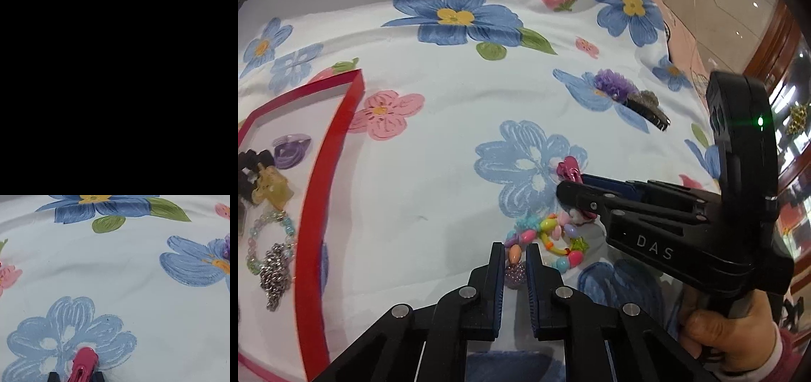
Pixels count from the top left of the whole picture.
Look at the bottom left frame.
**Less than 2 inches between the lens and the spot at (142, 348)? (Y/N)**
N.

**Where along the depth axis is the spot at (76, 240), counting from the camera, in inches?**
10.1 inches.

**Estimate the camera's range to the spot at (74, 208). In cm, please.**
33.3 centimeters.

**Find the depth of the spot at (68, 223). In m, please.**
0.306 meters.

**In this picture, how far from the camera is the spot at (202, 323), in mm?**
136 millimeters.

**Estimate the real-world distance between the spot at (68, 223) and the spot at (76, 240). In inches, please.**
2.9 inches.

